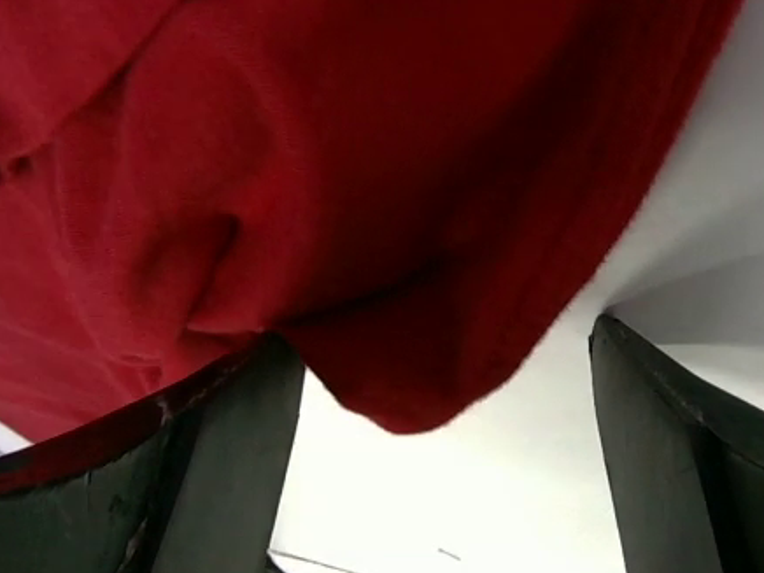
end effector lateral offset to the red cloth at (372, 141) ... Left 1 cm.
